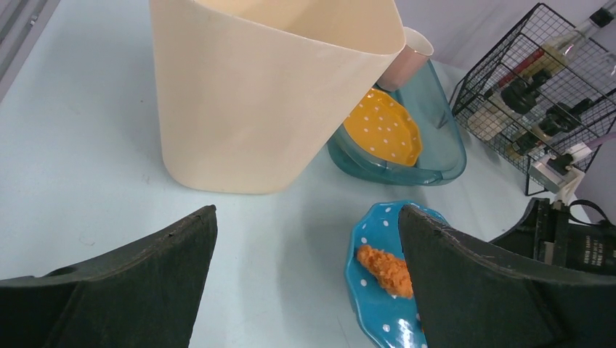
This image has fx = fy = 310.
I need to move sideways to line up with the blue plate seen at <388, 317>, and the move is 8.1 cm right.
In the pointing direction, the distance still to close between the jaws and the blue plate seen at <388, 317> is 1.1 cm.
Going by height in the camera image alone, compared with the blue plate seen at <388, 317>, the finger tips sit higher.
